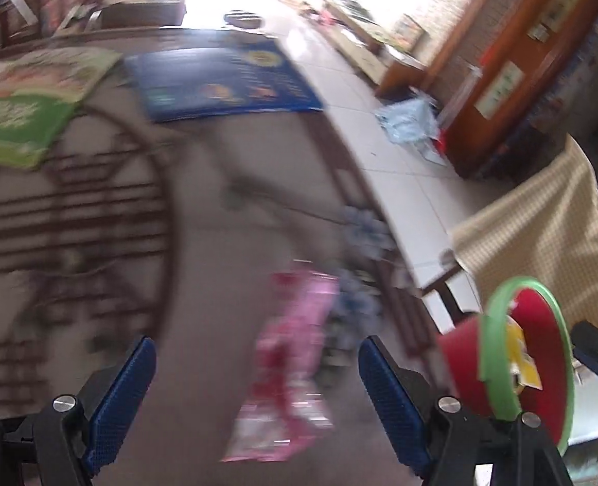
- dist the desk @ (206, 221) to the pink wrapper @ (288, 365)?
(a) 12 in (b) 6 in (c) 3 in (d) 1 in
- (b) 6 in
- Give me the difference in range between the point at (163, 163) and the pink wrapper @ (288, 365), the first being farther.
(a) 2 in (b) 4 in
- (b) 4 in
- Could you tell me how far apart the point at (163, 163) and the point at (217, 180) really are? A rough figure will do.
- 2 in
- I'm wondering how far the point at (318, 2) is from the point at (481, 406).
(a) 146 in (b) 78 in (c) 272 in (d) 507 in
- (a) 146 in
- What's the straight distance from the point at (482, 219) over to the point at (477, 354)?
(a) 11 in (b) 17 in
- (b) 17 in
